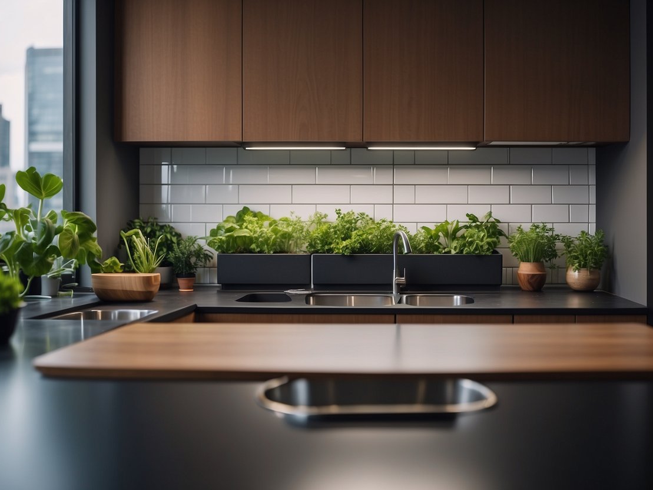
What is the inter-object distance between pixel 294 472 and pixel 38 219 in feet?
6.41

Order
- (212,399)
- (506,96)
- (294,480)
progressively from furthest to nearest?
(506,96), (212,399), (294,480)

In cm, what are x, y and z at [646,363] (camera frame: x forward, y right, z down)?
(114, 60, 22)

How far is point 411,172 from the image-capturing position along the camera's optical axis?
3237 mm

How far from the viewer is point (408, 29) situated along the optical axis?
284 centimetres

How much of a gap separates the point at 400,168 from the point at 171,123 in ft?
3.86

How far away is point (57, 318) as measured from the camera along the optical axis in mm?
2144

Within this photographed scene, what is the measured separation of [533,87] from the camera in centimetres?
282

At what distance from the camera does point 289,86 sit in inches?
113

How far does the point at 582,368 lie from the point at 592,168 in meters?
2.38

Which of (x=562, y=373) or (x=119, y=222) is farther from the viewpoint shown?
(x=119, y=222)

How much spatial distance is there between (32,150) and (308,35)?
1.31 meters

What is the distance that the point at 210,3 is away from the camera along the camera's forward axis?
2.88 meters

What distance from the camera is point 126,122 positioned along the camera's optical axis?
9.67 feet

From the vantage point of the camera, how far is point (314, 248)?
304cm

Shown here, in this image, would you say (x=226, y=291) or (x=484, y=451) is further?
(x=226, y=291)

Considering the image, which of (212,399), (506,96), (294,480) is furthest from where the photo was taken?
(506,96)

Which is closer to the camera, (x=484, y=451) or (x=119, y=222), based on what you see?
(x=484, y=451)

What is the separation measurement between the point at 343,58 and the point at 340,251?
0.89 m

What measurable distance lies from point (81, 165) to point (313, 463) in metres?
2.49

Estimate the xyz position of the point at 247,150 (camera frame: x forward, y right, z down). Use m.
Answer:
(3.26, -0.42, -0.50)

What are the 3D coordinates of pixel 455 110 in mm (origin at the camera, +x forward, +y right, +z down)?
(2833, 593, -619)

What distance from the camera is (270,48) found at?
9.39 feet
